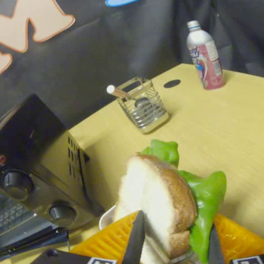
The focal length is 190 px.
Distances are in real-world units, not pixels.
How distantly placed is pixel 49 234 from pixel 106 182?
152 millimetres

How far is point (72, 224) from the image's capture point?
225mm

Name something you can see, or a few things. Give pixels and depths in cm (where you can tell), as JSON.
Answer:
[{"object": "bottle", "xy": [205, 56], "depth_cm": 36.2}, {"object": "wire basket", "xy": [144, 105]}, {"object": "toaster oven", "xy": [20, 186], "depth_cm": 16.8}]

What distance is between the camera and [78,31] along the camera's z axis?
0.525 meters

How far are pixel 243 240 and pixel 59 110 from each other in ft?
2.187

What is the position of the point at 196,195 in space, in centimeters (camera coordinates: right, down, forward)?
(4.0, 4.7, 10.7)

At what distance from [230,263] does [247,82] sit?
1.433 ft

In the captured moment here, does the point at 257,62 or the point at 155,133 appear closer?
the point at 155,133

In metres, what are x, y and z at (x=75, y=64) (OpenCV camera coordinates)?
(-0.202, -0.257, 0.580)

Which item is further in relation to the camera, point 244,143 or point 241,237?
point 244,143

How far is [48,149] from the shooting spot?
0.816 feet

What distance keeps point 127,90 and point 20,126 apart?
0.208 meters

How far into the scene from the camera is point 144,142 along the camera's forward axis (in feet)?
1.182

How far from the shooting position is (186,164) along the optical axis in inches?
10.54

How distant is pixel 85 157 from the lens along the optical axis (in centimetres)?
41.1

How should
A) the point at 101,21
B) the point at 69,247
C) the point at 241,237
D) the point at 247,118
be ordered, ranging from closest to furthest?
the point at 241,237 < the point at 69,247 < the point at 247,118 < the point at 101,21

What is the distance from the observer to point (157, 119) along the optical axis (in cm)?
37.8

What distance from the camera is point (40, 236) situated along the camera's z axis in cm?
22.9
